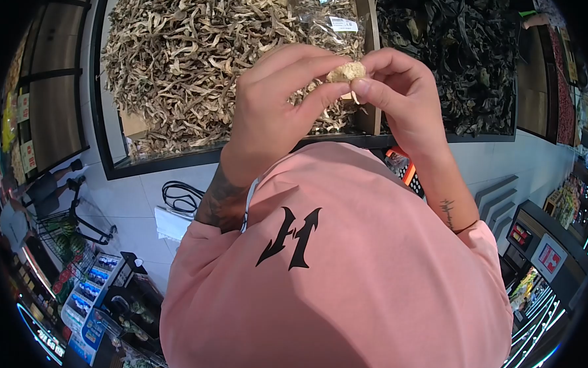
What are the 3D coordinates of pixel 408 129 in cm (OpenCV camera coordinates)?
(9.9, -4.7, 15.0)

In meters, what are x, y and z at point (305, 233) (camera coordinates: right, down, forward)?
(0.012, 0.053, 0.209)

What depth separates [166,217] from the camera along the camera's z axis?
1.503 m

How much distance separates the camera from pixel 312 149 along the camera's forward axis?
0.370 meters

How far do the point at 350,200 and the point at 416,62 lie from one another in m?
0.179

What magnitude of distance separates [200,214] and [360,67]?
0.934ft

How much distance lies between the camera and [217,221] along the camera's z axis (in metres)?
0.274

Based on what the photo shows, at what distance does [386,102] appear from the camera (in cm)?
14.3

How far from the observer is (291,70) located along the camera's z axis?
4.94 inches

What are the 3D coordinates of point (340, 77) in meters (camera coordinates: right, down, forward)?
(0.036, -0.084, 0.141)

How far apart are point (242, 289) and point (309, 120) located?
0.537 ft

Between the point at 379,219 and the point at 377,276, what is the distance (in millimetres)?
71

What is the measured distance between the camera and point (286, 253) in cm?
19.1

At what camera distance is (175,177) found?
1372 millimetres

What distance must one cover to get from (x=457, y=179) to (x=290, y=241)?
217 mm

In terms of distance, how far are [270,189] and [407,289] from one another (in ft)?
0.845

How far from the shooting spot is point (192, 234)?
0.992 ft

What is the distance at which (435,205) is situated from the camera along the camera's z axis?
0.245 metres
